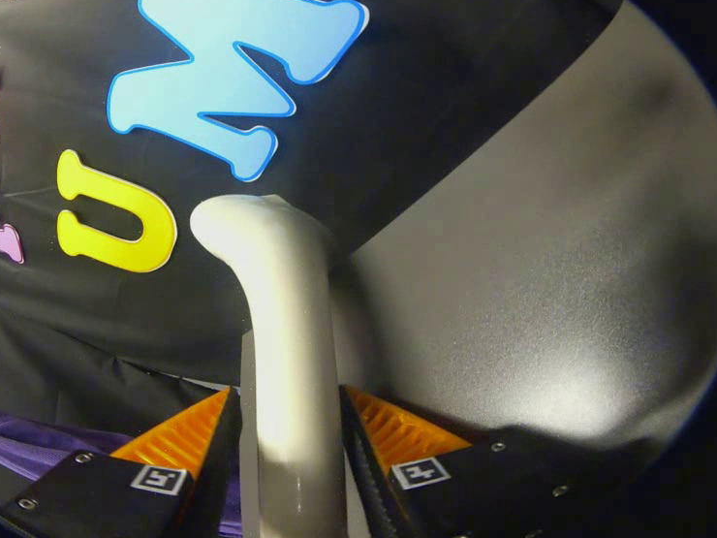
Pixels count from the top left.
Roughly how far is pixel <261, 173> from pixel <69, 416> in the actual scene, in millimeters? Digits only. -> 1100
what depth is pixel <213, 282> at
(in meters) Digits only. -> 0.662
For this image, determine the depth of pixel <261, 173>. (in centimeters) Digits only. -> 48.9
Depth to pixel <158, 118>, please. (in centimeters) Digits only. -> 37.5
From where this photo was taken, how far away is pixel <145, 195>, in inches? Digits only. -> 18.9
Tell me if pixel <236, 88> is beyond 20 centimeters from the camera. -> yes
